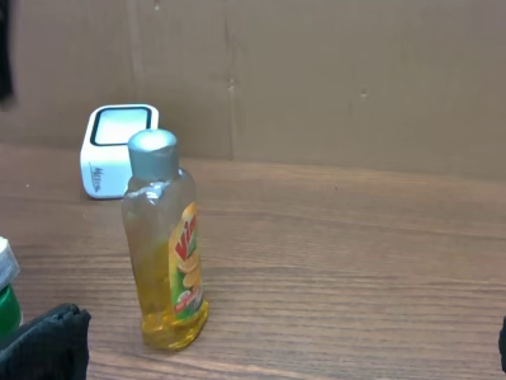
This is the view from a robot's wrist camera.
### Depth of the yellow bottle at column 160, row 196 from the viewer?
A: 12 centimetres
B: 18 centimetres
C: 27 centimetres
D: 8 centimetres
C

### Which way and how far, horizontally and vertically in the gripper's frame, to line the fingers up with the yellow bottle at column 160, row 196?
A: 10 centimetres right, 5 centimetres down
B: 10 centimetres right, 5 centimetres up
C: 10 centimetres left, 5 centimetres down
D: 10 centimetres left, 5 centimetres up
C

